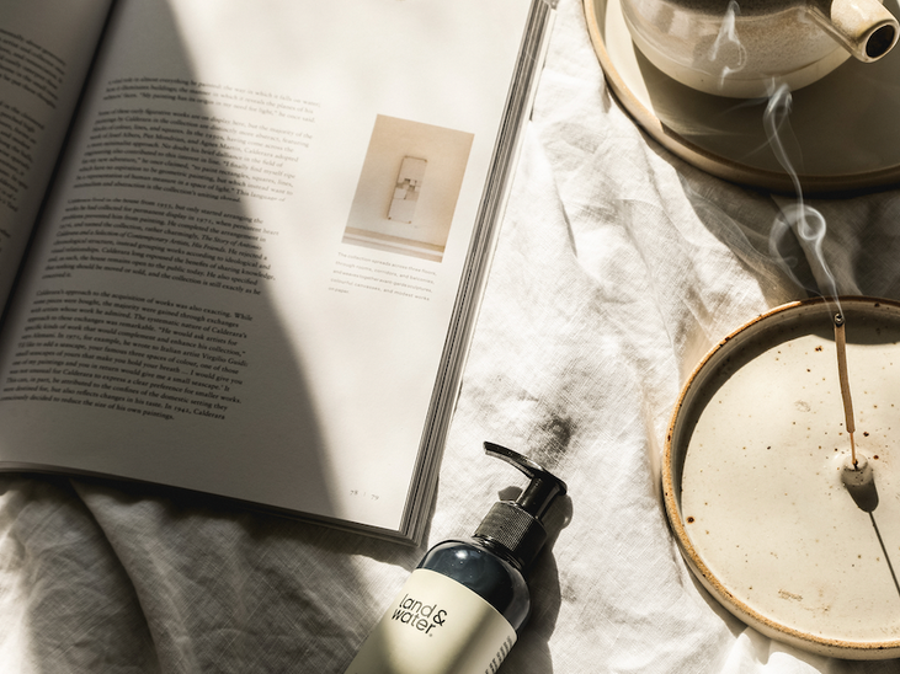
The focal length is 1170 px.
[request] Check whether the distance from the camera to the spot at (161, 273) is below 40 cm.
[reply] nope
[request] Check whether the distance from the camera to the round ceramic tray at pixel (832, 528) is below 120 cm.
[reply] yep
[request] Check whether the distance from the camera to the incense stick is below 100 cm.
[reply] yep
